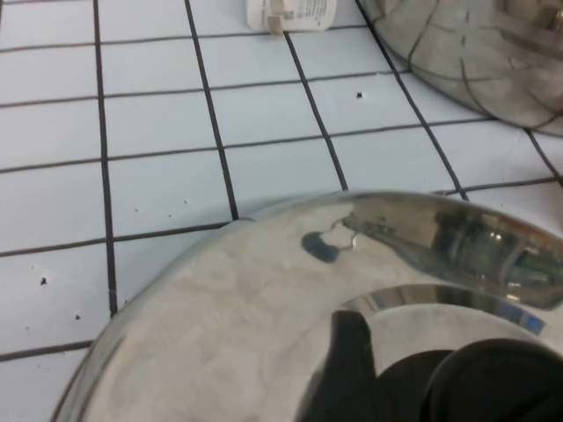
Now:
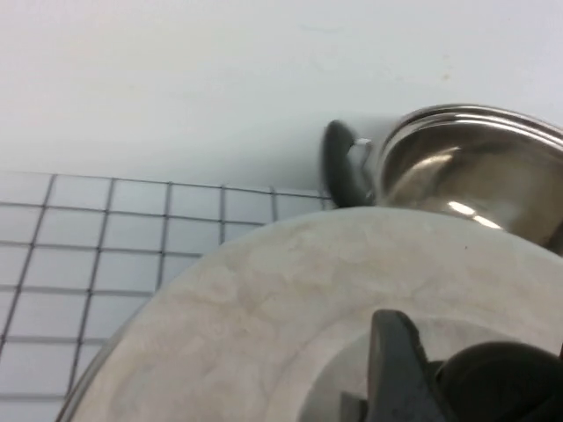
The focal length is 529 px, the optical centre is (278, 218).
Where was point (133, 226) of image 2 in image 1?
out of view
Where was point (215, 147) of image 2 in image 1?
out of view
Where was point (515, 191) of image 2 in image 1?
out of view
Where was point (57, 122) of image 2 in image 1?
out of view
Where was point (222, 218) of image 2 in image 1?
out of view
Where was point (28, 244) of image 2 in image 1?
out of view
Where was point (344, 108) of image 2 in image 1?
out of view
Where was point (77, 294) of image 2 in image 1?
out of view
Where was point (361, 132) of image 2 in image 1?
out of view
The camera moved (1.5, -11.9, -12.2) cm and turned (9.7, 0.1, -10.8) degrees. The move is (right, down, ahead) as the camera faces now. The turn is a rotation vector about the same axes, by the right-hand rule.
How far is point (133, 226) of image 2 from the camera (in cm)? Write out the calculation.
Same point in image 1: out of view, so can't triangulate
Depth ≈ 45.2 cm
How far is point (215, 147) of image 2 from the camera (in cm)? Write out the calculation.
Same point in image 1: out of view, so can't triangulate
Depth ≈ 49.6 cm
